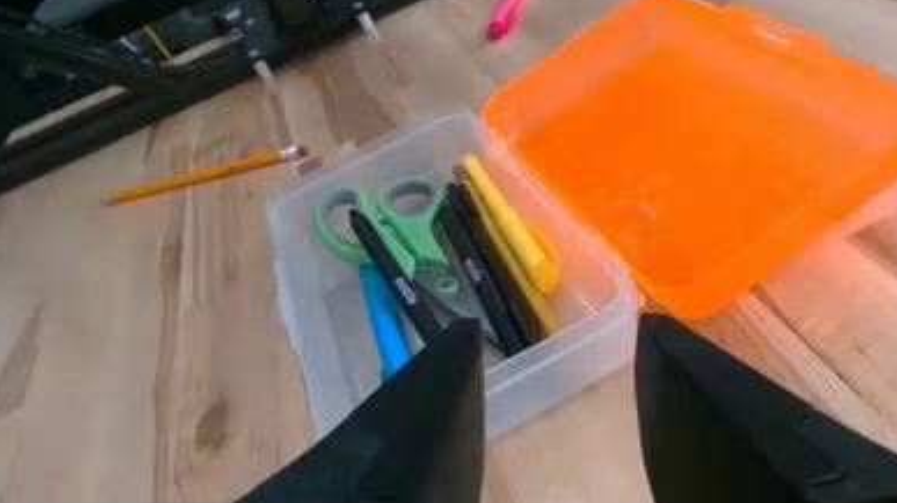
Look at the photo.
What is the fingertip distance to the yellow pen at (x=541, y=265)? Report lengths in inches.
about 9.2 in
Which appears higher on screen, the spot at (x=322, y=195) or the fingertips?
the spot at (x=322, y=195)
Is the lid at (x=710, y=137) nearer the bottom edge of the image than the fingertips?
no
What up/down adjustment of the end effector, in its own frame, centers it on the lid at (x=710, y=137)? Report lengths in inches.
down 1.7 in
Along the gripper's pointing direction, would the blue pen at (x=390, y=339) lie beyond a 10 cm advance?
yes
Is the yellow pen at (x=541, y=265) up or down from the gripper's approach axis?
down
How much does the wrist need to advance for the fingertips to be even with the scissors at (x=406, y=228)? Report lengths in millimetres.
about 269 mm
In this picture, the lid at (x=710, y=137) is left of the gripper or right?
right
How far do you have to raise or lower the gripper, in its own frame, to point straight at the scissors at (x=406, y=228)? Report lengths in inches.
down 3.5 in
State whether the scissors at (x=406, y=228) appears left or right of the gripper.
left
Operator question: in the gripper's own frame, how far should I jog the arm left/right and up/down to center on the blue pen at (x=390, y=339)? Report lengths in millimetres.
left 53 mm, then down 114 mm
